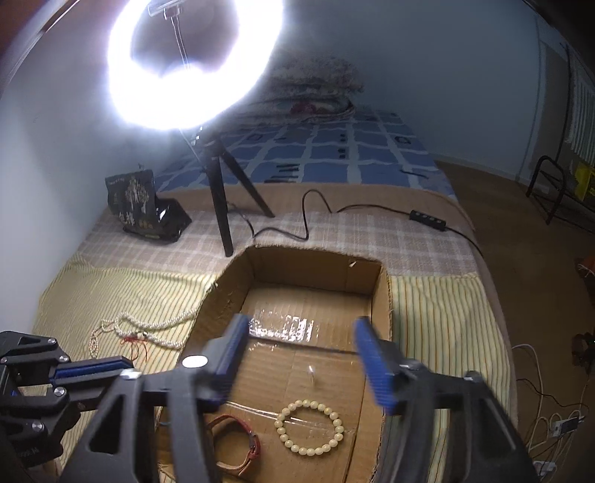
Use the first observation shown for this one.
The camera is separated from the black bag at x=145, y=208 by 0.357 metres.
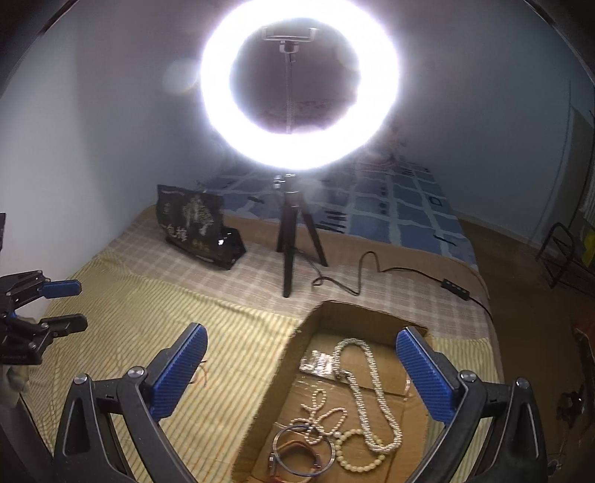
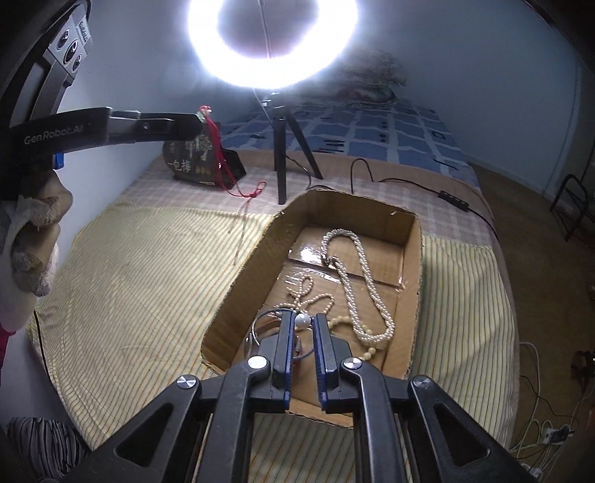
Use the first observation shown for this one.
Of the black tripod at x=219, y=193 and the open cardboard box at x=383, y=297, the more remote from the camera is the black tripod.
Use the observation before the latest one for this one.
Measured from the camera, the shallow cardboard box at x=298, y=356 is 0.280 metres away.
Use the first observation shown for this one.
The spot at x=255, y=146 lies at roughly 0.745 metres from the camera.
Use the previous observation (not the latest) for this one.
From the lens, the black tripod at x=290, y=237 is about 0.374 metres away.
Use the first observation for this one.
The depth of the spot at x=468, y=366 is 0.185 metres.
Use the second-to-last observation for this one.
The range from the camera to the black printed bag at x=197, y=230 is 0.424 metres.
